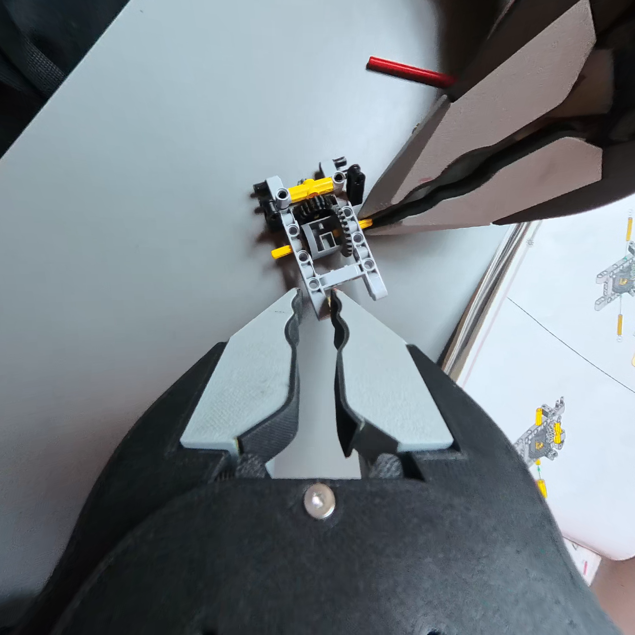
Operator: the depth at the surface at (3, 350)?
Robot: about 5.6 in
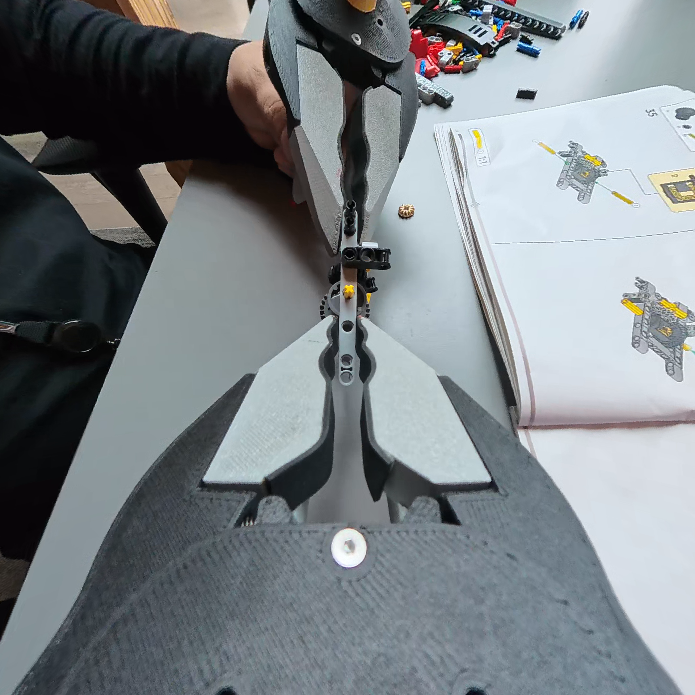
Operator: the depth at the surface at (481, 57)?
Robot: about 11.6 in
